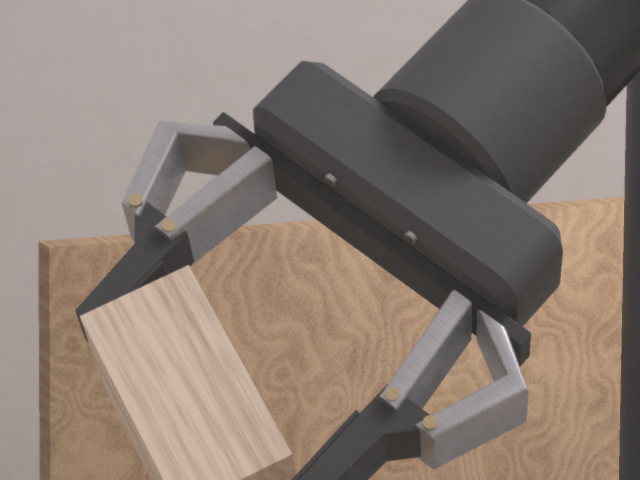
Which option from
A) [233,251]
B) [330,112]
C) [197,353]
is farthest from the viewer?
[233,251]

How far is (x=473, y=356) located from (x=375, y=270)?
10.1cm

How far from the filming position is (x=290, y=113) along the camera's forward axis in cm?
69.0

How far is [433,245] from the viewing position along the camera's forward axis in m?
0.667

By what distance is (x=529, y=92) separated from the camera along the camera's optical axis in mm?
682

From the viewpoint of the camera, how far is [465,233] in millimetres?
665

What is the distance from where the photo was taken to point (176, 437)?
0.629 meters

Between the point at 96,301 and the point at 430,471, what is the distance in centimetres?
76.5

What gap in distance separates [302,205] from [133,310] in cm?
8.0

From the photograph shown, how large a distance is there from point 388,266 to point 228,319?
0.637 metres

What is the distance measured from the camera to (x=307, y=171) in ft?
2.275

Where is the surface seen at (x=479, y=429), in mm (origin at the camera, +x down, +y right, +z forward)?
(59, 50, 652)

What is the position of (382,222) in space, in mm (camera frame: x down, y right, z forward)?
(-6, 20, 680)

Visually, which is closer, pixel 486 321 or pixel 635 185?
pixel 486 321

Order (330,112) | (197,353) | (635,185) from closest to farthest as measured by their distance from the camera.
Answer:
(197,353) → (330,112) → (635,185)

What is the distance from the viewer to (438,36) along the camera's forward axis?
0.701m

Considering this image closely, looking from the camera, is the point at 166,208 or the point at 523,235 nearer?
the point at 523,235

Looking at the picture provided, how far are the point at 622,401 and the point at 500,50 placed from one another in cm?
29.3

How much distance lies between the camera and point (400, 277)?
2.254ft

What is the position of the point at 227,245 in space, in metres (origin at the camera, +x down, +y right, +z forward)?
(0.003, -0.058, 1.307)

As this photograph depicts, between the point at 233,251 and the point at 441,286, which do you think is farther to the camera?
the point at 233,251

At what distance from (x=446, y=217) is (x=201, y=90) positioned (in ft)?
10.190

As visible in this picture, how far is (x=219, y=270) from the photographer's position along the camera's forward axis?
4.292 ft
